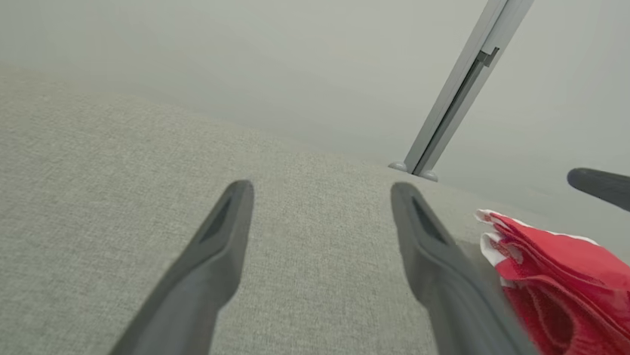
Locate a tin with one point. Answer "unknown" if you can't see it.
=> unknown
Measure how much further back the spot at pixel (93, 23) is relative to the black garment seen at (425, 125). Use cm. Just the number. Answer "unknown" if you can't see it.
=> unknown
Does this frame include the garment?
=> Yes
